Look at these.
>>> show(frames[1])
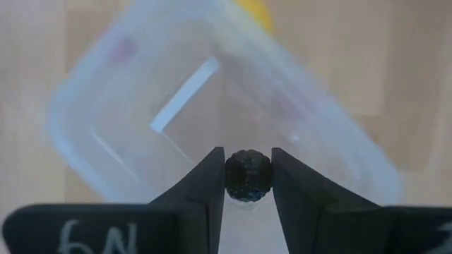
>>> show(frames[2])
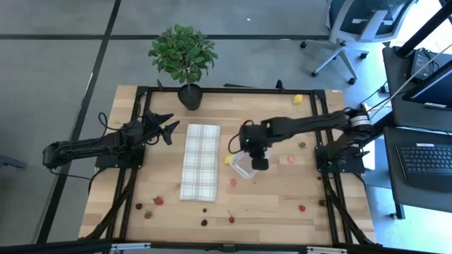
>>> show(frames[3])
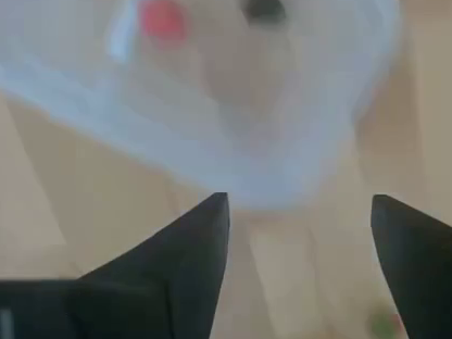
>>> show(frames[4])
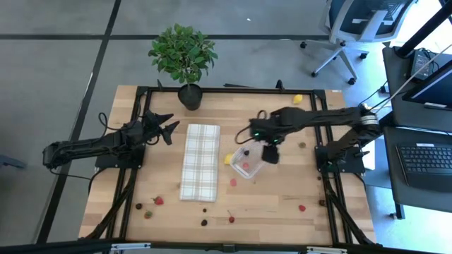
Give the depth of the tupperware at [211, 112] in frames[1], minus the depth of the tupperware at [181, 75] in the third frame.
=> -4.4 centimetres
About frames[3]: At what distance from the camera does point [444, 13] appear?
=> ~21.7 centimetres
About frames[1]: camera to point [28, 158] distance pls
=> ~20.8 centimetres
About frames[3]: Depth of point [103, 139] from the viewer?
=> ~26.1 centimetres
